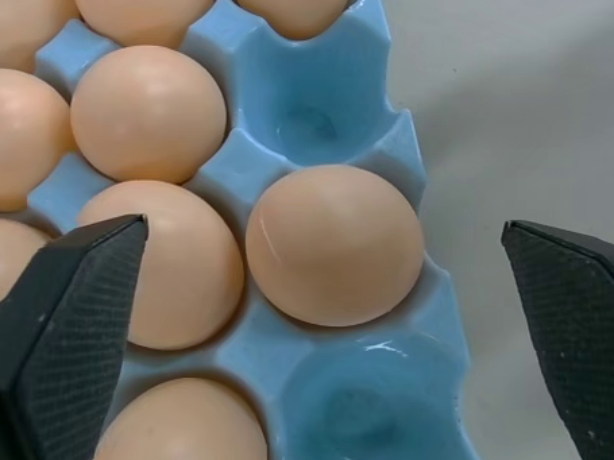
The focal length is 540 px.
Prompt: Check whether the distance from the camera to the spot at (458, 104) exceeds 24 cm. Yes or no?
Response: no

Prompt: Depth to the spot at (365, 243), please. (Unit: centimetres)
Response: 11.4 cm

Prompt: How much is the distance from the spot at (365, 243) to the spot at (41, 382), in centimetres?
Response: 7.0 cm

